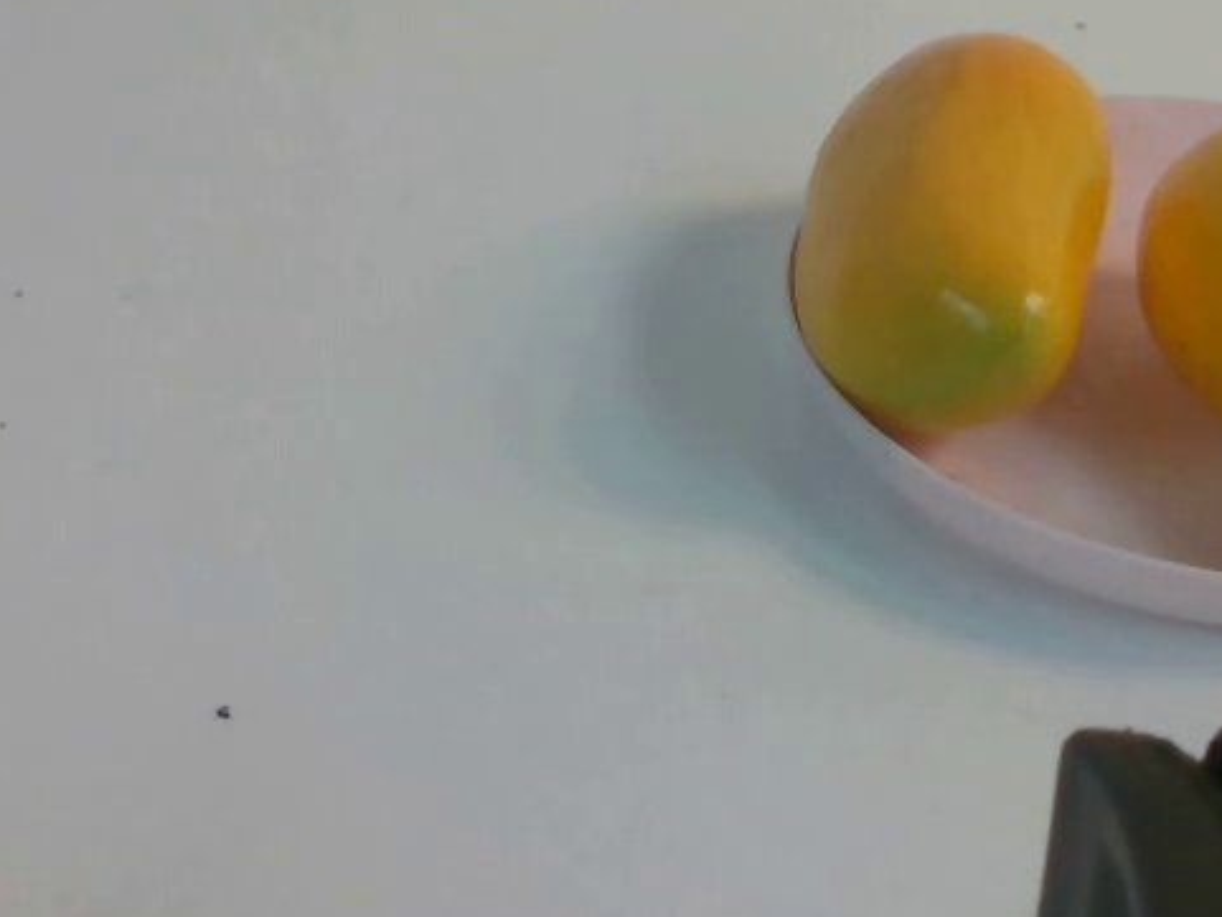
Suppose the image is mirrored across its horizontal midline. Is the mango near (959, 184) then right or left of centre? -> right
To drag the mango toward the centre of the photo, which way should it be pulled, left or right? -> left
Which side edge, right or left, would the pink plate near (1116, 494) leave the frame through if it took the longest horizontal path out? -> left
